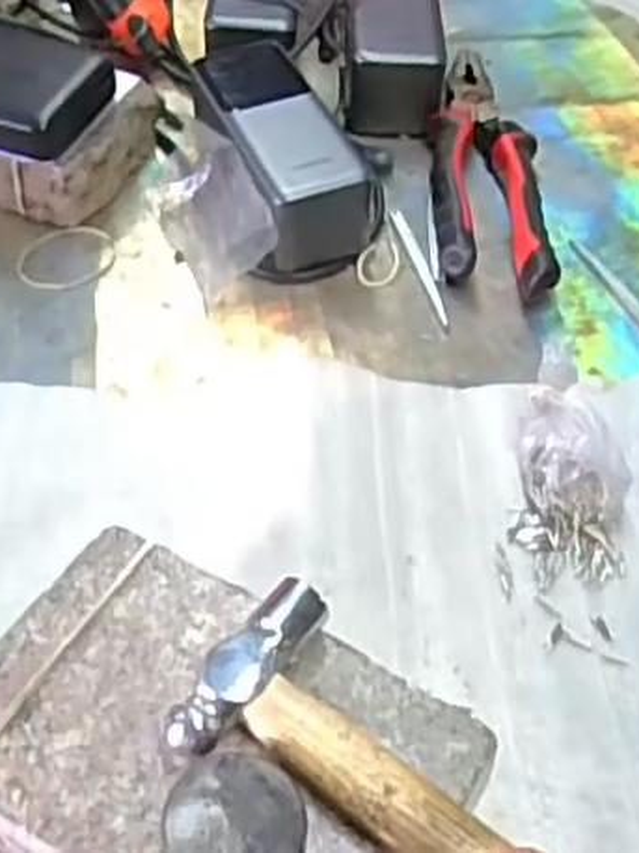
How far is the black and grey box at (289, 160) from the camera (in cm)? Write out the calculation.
Opposite edges: (239, 44), (331, 272)
Real size across the line of sight ≈ 13.2 cm
Size in pixels = √((331 - 239)² + (272 - 44)²) = 246 px
Focal length ≈ 1050 px
Depth = focal length × real size / size in pixels = 1050 × 13.2 / 246 = 56.3 cm
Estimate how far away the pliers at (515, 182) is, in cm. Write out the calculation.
Opposite edges: (475, 51), (522, 303)
Real size across the line of sight ≈ 14.3 cm
Size in pixels = √((522 - 475)² + (303 - 51)²) = 256 px
Depth = focal length × real size / size in pixels = 1050 × 14.3 / 256 = 58.7 cm
